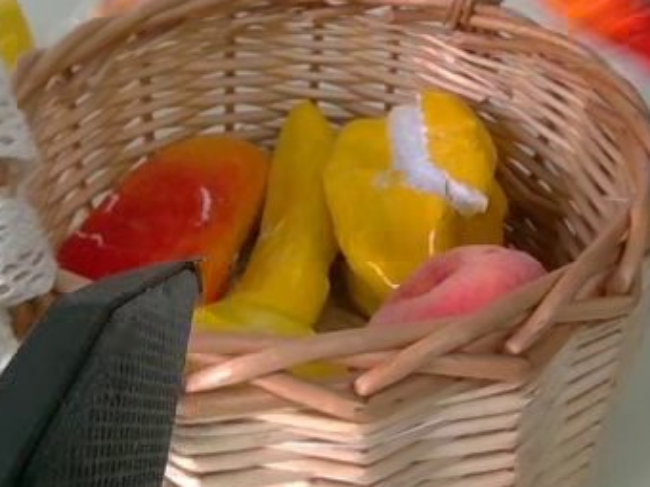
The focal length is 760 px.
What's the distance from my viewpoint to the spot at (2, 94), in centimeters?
12.9 cm.
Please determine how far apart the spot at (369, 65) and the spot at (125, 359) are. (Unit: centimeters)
23.4 cm.
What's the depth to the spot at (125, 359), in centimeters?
8.0 cm.
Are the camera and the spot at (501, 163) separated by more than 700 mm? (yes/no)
No.
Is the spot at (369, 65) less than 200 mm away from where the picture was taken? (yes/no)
No.
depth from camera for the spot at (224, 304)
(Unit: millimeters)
248 mm.
